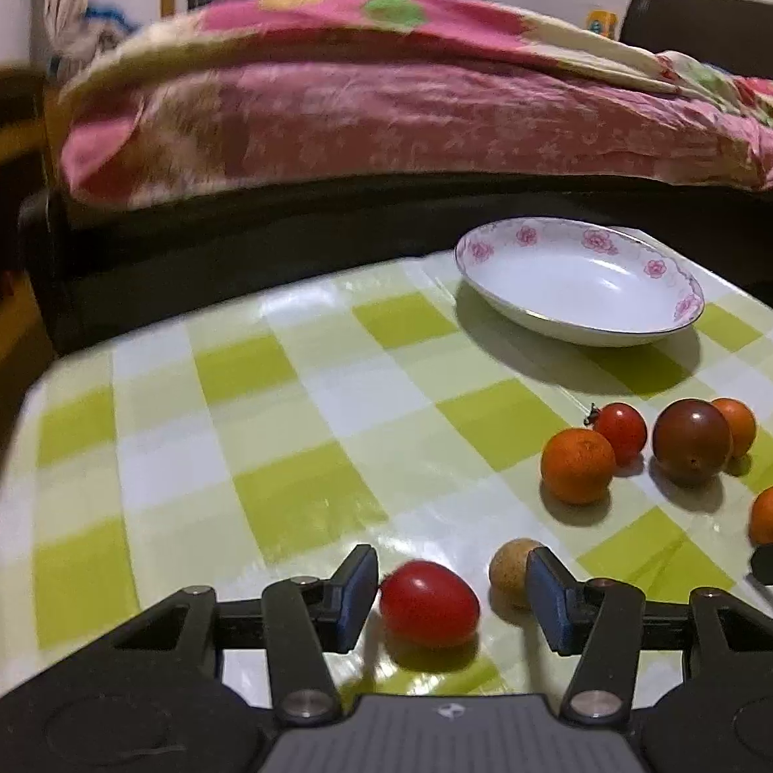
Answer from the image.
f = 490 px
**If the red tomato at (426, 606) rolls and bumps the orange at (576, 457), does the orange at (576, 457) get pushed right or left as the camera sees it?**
Right

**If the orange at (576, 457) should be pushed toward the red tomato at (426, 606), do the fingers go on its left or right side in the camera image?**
Right

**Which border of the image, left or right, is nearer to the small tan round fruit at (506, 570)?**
Right

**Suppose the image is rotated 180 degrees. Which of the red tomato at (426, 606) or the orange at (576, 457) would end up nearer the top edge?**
The red tomato

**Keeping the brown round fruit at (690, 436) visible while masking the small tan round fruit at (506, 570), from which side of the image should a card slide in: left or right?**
Left

